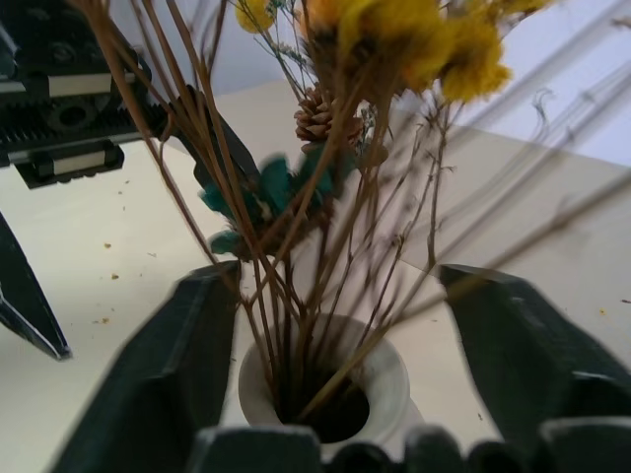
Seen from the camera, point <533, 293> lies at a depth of 8 cm.
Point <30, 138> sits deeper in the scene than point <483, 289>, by 5 cm.
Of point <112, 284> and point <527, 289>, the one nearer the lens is point <527, 289>.
